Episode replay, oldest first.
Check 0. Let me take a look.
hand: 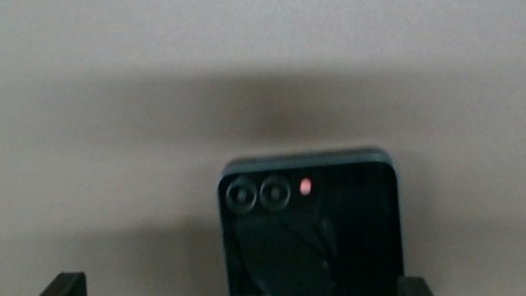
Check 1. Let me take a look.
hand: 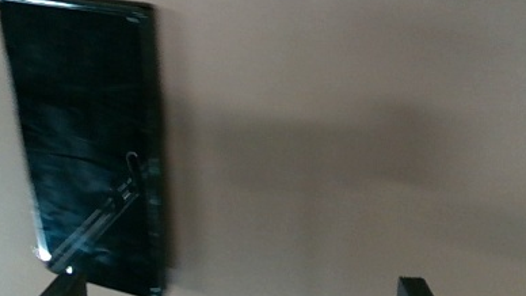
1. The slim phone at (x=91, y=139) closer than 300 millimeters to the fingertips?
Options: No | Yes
Yes
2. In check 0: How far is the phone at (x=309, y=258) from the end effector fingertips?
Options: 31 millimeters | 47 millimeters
47 millimeters
